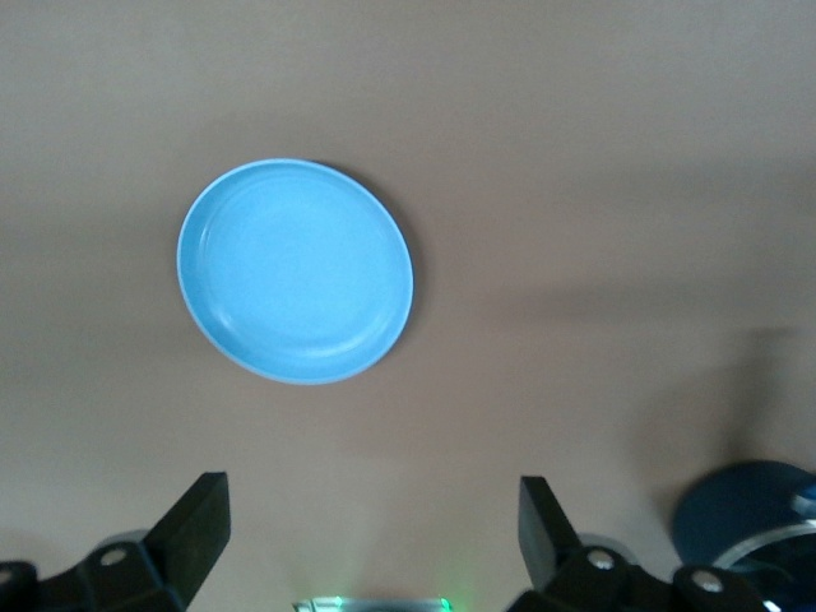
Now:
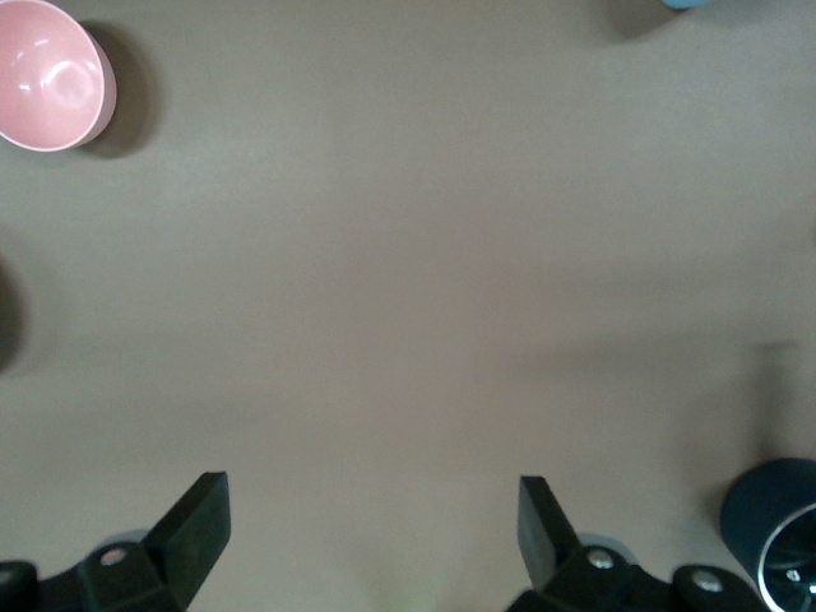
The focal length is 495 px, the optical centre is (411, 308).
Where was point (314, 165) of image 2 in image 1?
[159, 65]
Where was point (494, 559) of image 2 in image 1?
[414, 545]
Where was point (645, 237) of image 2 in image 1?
[616, 185]
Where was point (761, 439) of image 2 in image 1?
[734, 436]
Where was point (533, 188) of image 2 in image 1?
[465, 109]
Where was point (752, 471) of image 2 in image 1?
[718, 470]
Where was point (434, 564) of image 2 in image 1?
[347, 546]
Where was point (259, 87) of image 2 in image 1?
out of view
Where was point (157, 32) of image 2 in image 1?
out of view
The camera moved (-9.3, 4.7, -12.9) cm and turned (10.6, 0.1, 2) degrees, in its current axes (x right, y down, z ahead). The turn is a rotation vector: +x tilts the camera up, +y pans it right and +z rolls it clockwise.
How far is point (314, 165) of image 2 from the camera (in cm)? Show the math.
Same point in image 1: (159, 65)
Lens distortion: small
With the camera's turn undone = (159, 65) rotated by (-10.6, -0.1, -2) degrees = (169, 178)
Disparity in x = 169 − 314 = -145 px
Pixels from centre = 169 − 411 = -242 px
Depth = (focal length × move right − pixels from centre × move ahead) / disparity = (495 × (-9.3) − (-242) × (-12.9)) / (-145) = (-4603.5 − 3121.8) / (-145) = -7725.3 / (-145) = 53.3 cm
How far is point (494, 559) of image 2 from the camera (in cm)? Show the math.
Same point in image 1: (414, 545)
Lens distortion: small
With the camera's turn undone = (414, 545) rotated by (-10.6, -0.1, -2) degrees = (424, 670)
Disparity in y = 670 − 559 = 111 px
Pixels from centre = 670 − 308 = 362 px
Depth = (focal length × move down − pixels from centre × move ahead) / disparity = (495 × 4.7 − 362 × (-12.9)) / 111 = (2326.5 − (-4669.8)) / 111 = 6996.3 / 111 = 63.0 cm
